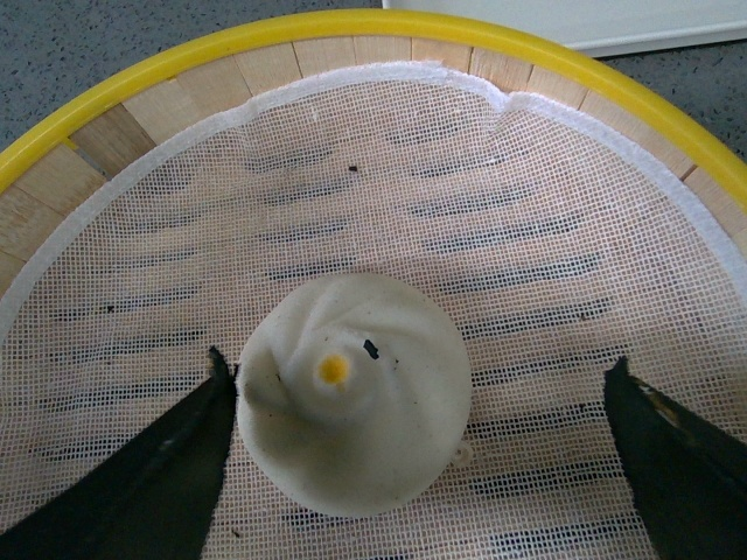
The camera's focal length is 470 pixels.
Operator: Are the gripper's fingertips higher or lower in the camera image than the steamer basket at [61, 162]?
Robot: lower
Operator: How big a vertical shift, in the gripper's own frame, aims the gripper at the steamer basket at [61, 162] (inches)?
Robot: up: 1.4 inches
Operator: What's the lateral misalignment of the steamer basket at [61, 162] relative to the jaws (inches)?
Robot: left: 3.8 inches
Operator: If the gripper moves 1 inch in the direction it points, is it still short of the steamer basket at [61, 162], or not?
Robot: yep
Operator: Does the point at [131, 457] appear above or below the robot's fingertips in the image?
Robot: below
